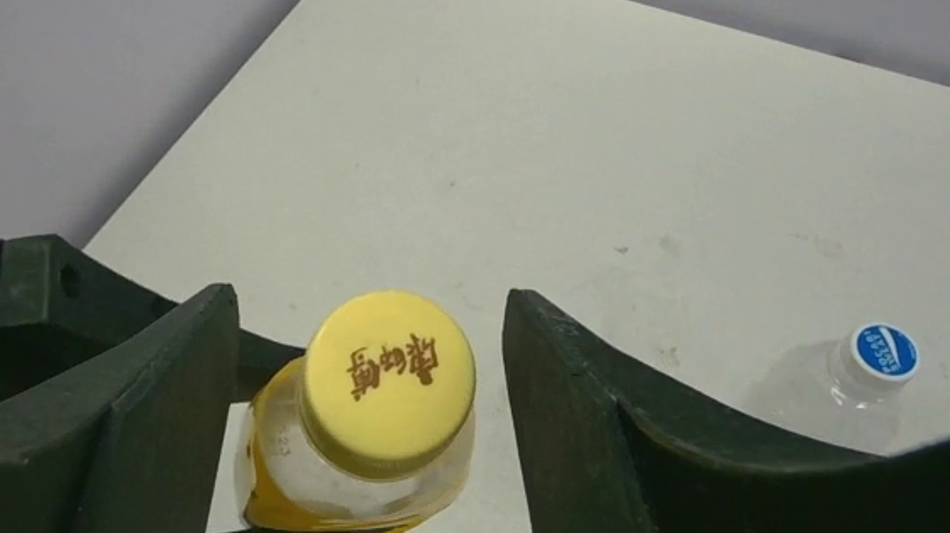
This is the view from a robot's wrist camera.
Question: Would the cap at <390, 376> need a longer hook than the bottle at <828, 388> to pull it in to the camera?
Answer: No.

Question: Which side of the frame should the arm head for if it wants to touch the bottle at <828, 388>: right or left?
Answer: Right.

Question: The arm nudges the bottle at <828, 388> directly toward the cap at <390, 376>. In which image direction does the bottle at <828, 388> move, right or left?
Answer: Left.

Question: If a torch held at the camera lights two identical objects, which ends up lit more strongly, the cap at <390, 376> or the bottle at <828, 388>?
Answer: The cap.

